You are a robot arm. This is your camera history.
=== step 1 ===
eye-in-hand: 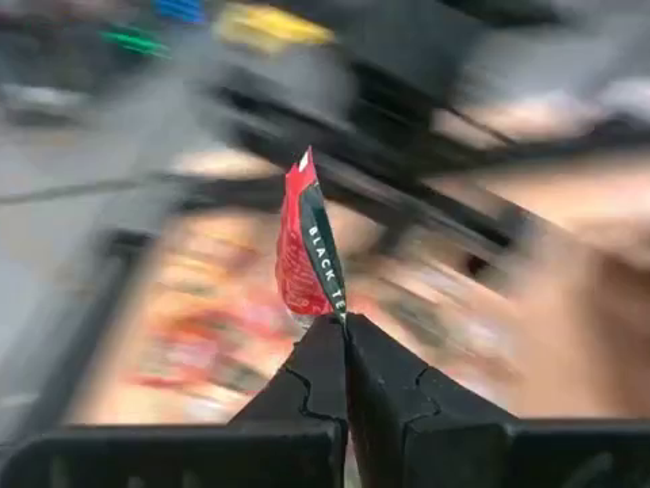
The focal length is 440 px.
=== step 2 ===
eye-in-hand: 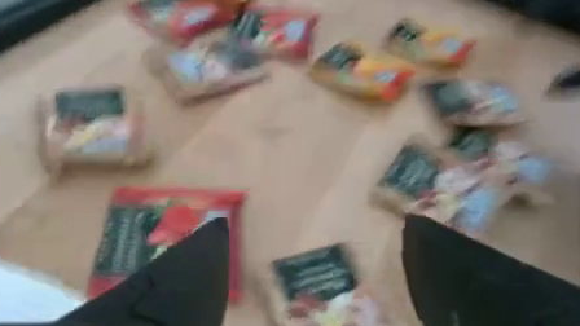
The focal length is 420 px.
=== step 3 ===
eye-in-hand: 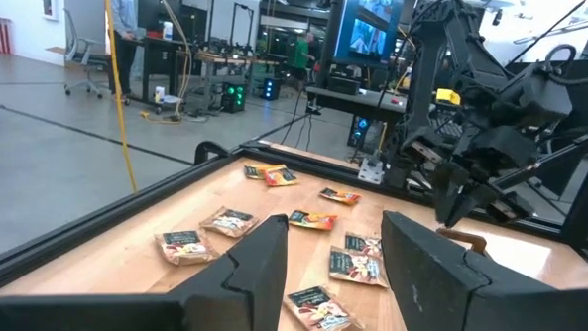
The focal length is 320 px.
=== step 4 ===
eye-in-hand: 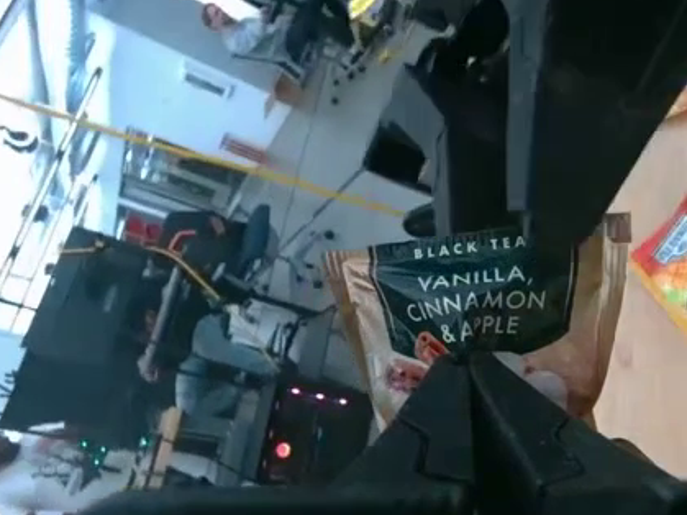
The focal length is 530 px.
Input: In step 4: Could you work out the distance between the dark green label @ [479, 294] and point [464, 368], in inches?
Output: Roughly 0.9 inches.
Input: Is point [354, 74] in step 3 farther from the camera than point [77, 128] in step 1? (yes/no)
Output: No.
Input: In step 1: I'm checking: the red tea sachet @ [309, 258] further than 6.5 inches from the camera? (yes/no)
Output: No.
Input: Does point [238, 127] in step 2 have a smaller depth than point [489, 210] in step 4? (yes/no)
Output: No.
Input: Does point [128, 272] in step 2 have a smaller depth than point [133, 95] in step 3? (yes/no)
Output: Yes.
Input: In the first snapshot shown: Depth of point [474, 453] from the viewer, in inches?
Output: Roughly 1.6 inches.
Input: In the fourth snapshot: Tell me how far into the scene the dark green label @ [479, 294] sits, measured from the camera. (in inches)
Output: Roughly 4.4 inches.
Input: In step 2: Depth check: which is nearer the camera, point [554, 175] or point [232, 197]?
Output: Point [232, 197].
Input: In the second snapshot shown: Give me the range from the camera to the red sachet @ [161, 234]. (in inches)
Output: Roughly 8.7 inches.
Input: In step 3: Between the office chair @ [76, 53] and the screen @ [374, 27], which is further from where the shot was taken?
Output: The office chair.
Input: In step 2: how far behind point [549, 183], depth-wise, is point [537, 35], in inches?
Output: Roughly 5.4 inches.
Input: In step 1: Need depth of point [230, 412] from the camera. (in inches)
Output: Roughly 13.8 inches.
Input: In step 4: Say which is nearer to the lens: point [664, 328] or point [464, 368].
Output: Point [464, 368].
